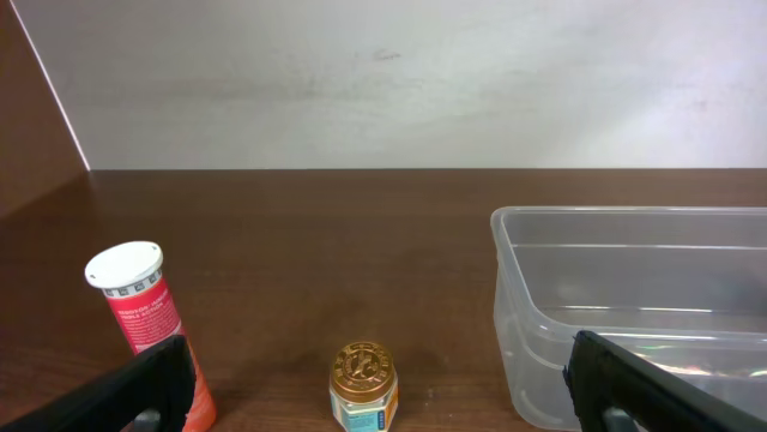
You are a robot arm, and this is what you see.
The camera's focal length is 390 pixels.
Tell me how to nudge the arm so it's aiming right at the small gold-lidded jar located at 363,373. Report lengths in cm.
Translate 1.3 centimetres to the left and 11.9 centimetres down.
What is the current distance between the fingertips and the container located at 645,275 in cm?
Close to 30.6 centimetres.
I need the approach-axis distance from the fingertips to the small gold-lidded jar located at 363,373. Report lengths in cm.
Approximately 10.1 centimetres.
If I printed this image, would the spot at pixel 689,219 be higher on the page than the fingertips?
Yes.
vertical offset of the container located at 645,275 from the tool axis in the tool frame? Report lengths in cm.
The TCP, moving up or down in the gripper's own frame to center on the container located at 645,275, needs to go 10.9 centimetres down.
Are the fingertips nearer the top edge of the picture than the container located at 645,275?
No.
